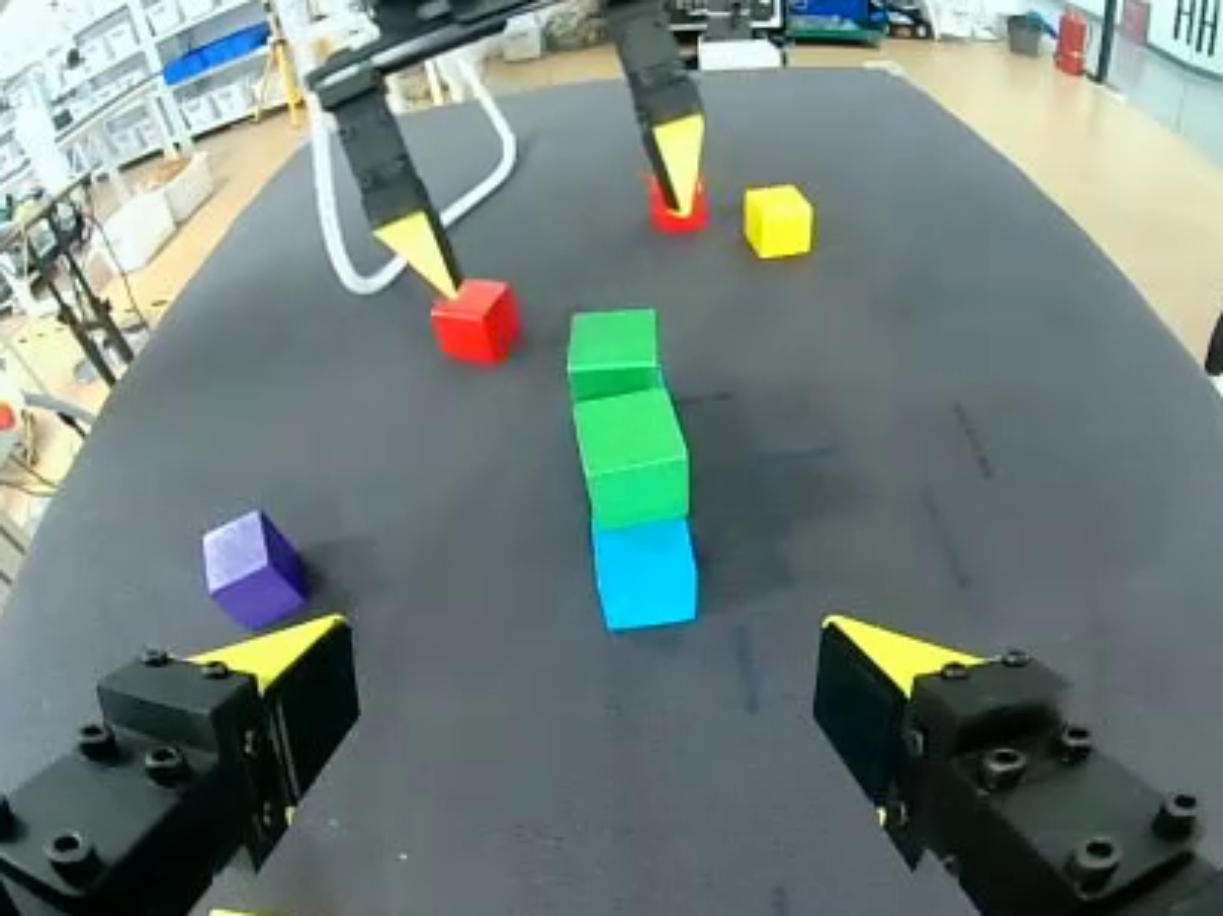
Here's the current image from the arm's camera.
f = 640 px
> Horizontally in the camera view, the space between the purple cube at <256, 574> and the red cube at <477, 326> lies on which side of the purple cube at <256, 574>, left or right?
Right
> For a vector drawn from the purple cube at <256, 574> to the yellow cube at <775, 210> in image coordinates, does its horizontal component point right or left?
Right
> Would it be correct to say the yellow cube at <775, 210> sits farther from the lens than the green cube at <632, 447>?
Yes
